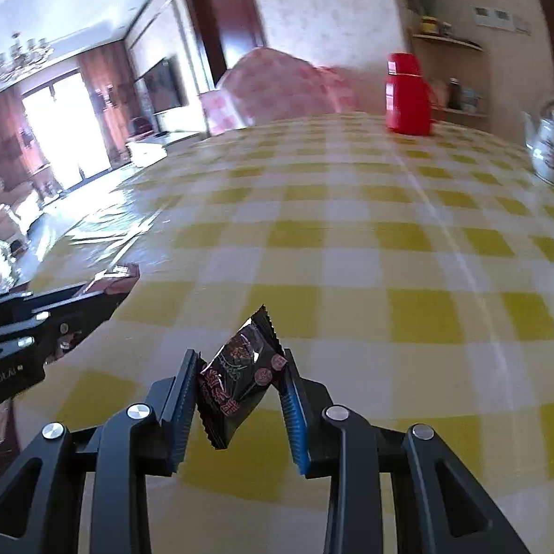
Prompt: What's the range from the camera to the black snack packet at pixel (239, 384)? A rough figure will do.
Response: Around 10 cm.

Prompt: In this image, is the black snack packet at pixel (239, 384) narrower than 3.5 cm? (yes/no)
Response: Yes

